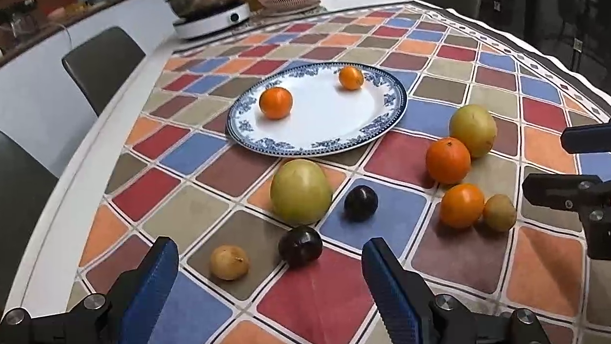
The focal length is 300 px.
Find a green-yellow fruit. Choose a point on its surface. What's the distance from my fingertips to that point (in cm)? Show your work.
Where the fingertips would meet: at (269, 242), depth ≈ 13.1 cm
Green-yellow fruit: at (302, 193), depth ≈ 21.5 cm
Ahead = object depth − fingertip depth = 21.5 − 13.1 = 8.4 cm
Right of the fingertips ≈ 2.3 cm
Down from the fingertips ≈ -1.3 cm
Straight-line distance = √(ahead² + right² + down²) = √(8.4² + 2.3² + (-1.3)²) = 8.8 cm
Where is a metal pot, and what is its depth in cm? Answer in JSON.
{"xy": [195, 4], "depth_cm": 78.1}
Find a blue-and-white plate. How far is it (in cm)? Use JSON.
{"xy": [329, 120], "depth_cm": 33.5}
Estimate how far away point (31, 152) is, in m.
0.813
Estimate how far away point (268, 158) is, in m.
0.312
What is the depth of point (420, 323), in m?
0.064
